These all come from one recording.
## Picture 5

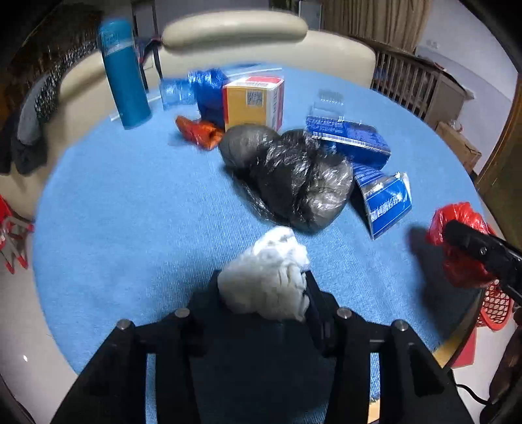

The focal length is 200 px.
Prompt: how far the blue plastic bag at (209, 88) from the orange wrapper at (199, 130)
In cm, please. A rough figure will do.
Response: approx. 6 centimeters

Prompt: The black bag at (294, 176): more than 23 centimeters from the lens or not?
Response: nope

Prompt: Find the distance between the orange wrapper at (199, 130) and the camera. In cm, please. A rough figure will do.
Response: approx. 20 centimeters

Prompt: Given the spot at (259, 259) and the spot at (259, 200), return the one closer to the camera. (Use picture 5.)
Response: the spot at (259, 259)

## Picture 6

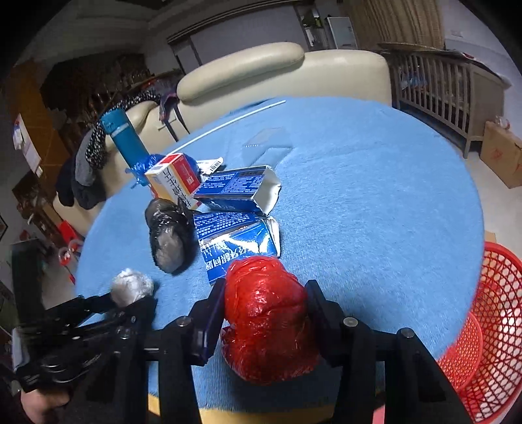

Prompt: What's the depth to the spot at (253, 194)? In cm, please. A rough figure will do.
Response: approx. 19 centimeters

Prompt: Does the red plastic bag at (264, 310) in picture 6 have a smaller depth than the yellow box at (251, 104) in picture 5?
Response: yep

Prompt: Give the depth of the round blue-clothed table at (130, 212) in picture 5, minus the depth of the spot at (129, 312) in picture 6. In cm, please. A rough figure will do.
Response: 2 centimeters

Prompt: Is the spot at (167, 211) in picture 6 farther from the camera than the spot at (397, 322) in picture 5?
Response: yep

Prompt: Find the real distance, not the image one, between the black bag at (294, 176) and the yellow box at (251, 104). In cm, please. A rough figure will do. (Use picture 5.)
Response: approx. 8 centimeters

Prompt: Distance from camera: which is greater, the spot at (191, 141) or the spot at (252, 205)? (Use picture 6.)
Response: the spot at (191, 141)

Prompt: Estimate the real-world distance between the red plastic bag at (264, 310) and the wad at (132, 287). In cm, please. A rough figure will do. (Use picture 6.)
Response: approx. 15 centimeters

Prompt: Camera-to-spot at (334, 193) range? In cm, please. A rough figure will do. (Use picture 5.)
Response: approx. 12 centimeters

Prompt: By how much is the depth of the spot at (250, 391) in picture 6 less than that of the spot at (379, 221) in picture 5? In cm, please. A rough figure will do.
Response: 4 centimeters

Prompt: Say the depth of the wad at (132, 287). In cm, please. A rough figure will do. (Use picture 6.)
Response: approx. 17 centimeters

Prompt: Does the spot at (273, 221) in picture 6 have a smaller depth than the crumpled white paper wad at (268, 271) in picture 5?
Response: nope

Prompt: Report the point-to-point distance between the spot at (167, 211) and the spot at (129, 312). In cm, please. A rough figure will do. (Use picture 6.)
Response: approx. 12 centimeters

